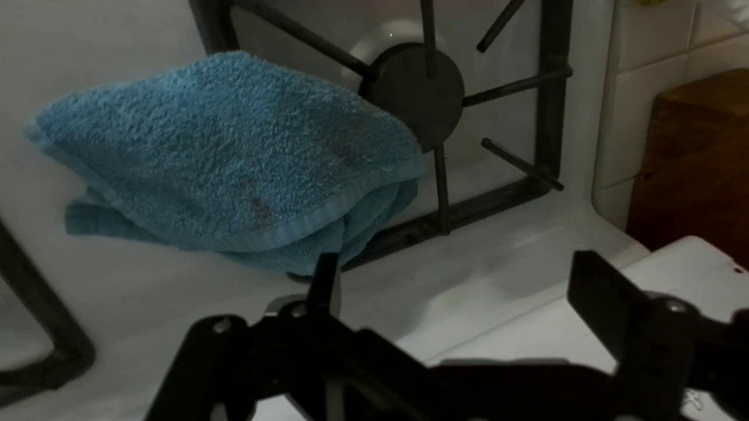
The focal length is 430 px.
The white stove has a depth from the camera of 40 cm.
The estimated width of the blue cloth is 13 cm.
Depth comparison of the burner grate and the blue cloth: the farther is the burner grate.
The distance separating the white stove at (421,303) and the burner grate at (550,117) is roughly 20 cm.
